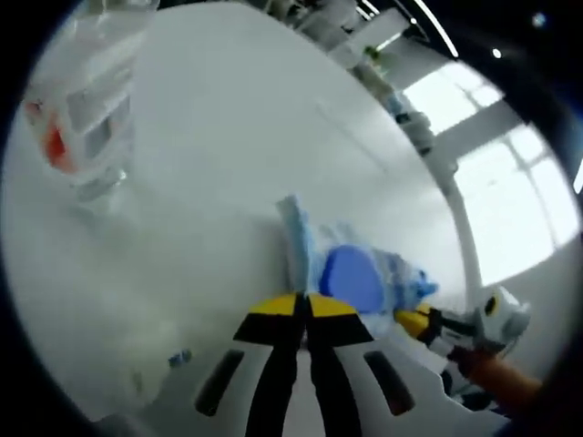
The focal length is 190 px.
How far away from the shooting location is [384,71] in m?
2.404

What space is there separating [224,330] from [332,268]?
0.106m

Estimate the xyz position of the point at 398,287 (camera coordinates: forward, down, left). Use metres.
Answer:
(0.236, 0.105, -0.141)

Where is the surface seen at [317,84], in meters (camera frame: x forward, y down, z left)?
(0.371, -0.297, -0.041)

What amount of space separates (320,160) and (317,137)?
4.6 cm

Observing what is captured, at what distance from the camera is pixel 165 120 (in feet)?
0.424

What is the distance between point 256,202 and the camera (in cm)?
16.6

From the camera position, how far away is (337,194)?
24.9cm

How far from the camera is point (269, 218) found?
0.553 feet

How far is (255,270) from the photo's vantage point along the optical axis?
0.143 m

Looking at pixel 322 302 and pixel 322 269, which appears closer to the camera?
pixel 322 302

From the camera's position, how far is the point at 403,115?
6.739 feet

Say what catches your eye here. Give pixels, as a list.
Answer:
- clear plastic container (86, 118)

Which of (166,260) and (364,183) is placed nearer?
(166,260)

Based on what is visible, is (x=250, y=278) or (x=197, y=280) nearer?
(x=197, y=280)

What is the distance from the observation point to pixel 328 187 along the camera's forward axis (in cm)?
24.1

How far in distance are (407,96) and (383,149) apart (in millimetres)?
4093
